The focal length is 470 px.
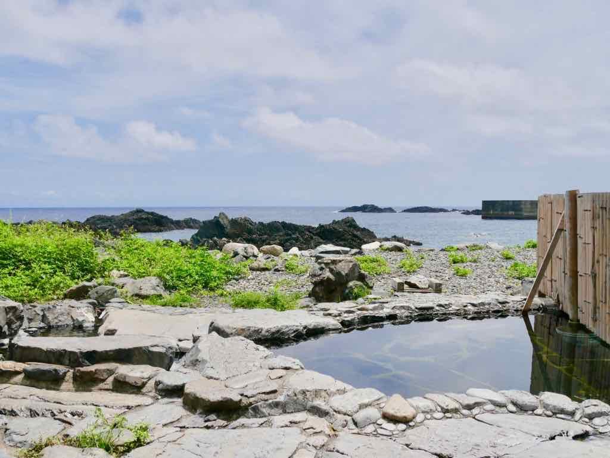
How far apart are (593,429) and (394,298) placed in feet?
17.2

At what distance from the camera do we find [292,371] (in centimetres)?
503

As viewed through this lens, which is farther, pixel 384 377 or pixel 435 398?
pixel 384 377

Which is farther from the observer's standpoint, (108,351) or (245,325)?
(245,325)

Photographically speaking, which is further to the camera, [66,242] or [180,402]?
[66,242]

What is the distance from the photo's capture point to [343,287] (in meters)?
9.76

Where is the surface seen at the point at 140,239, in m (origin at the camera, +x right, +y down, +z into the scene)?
(-5.05, 0.31, 14.46)

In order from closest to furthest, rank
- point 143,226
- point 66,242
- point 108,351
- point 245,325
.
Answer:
point 108,351
point 245,325
point 66,242
point 143,226

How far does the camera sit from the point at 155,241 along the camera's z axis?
1531cm

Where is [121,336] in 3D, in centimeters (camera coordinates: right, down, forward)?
(-226, 133, 580)

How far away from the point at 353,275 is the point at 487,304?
2704mm

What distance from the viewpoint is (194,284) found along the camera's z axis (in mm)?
10742

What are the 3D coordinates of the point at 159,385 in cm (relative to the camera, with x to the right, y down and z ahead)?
(-145, 156, 471)

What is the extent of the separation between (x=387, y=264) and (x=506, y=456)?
11241mm

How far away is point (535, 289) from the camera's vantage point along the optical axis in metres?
8.49

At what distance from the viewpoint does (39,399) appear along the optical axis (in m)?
4.48

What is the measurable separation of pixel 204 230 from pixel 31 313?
20776 millimetres

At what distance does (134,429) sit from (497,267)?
12.7m

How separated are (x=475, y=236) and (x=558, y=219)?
97.6ft

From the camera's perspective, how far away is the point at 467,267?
14.2m

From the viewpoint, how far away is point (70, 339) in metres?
5.65

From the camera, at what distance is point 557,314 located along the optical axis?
8656mm

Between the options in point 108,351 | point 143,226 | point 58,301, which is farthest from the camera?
point 143,226
